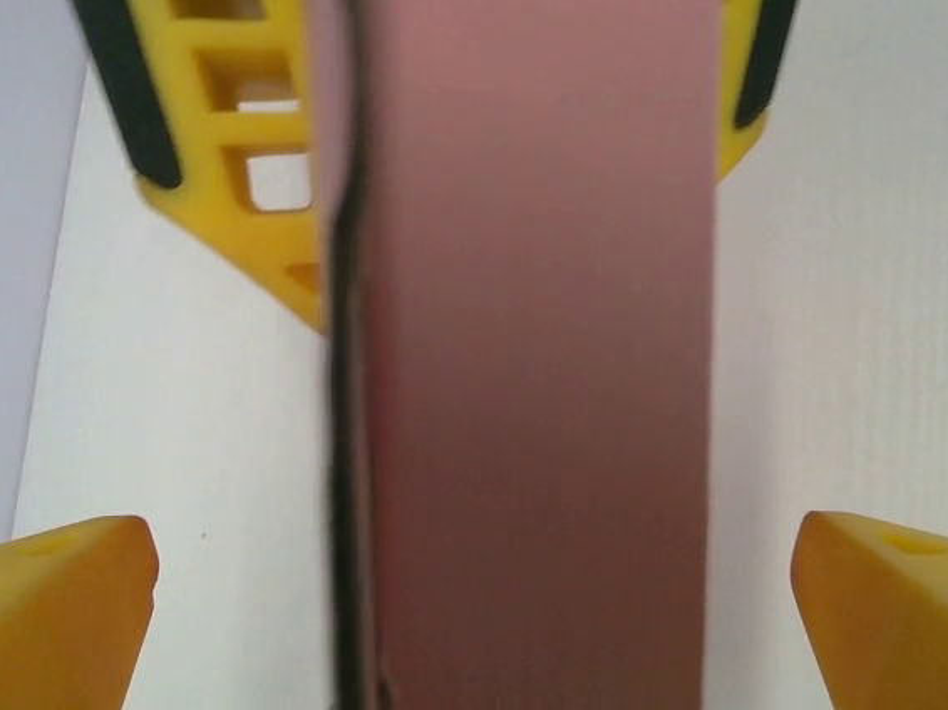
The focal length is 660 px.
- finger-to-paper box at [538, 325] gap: 2 in
